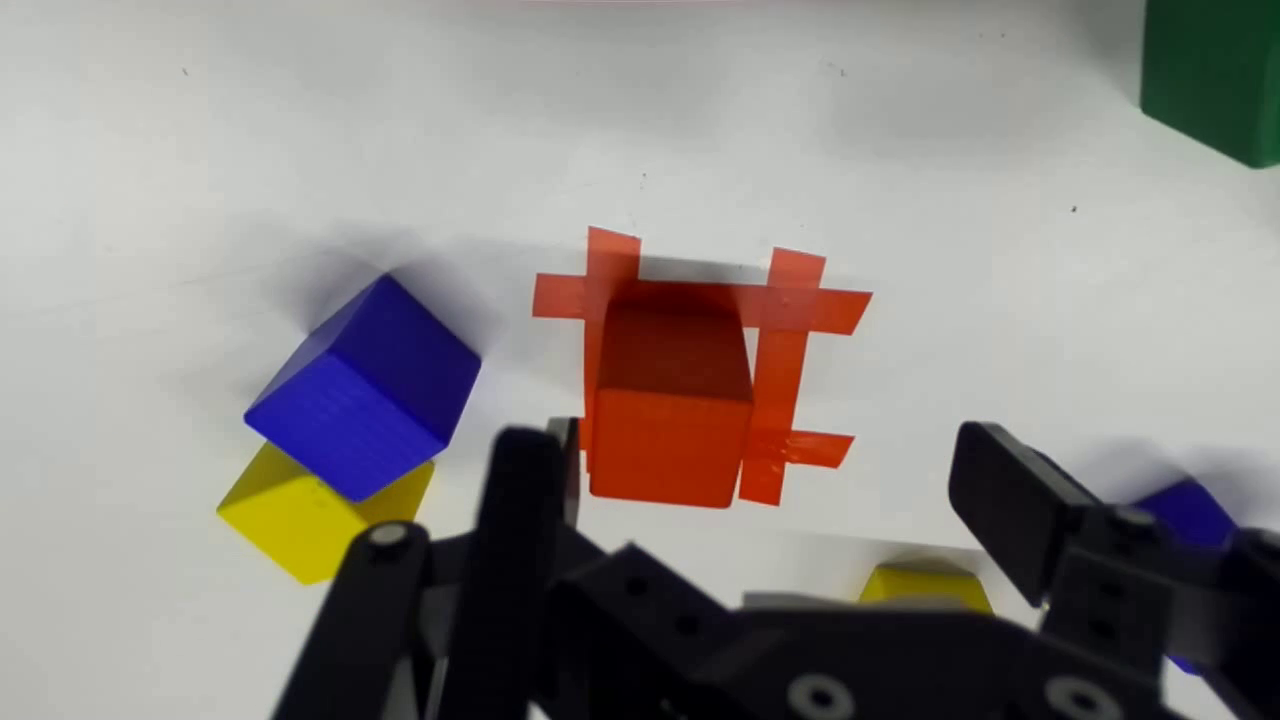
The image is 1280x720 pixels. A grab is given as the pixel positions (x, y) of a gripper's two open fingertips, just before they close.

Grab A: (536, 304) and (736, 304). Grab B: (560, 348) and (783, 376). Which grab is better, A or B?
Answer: B

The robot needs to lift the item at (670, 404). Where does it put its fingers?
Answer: [[570, 387], [766, 405]]

